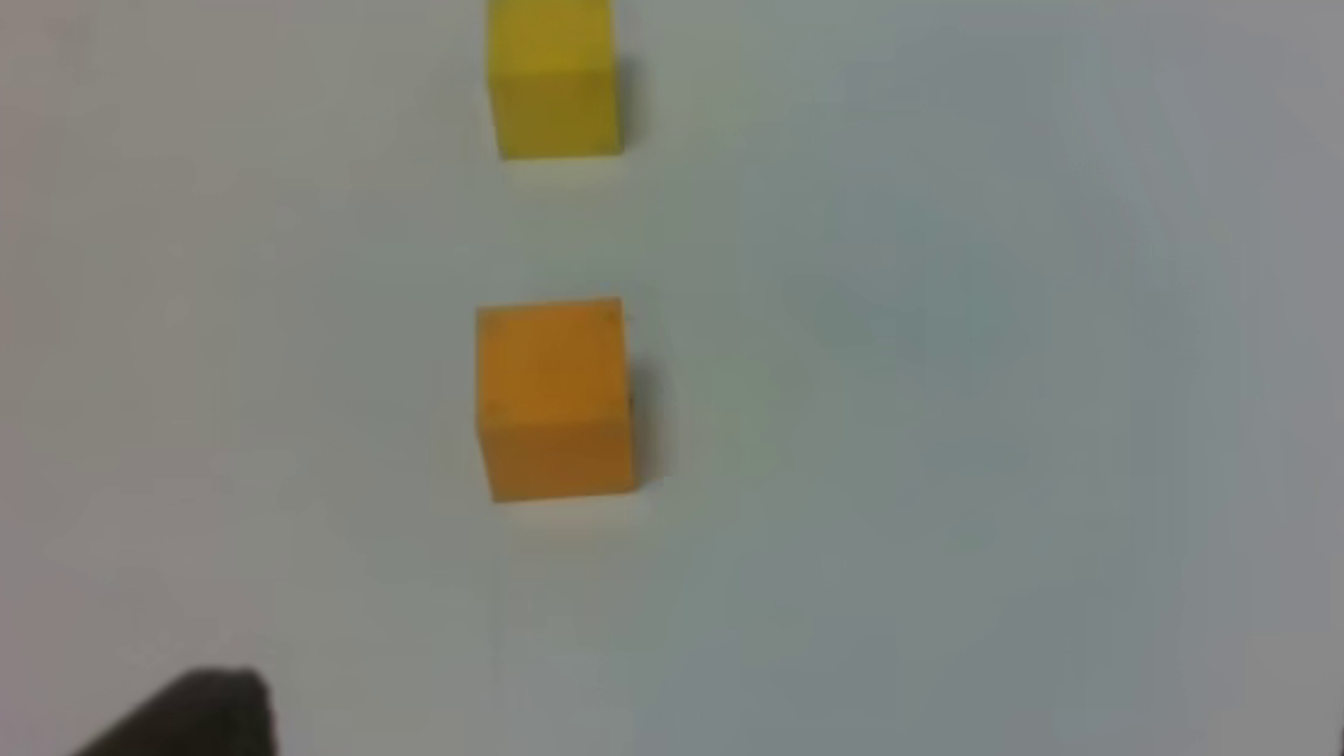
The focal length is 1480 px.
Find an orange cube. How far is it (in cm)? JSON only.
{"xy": [555, 409], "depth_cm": 38.1}
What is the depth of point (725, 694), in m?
0.379
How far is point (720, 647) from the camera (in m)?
0.388
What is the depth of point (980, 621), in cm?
39.6
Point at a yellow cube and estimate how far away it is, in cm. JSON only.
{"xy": [550, 32], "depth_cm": 46.9}
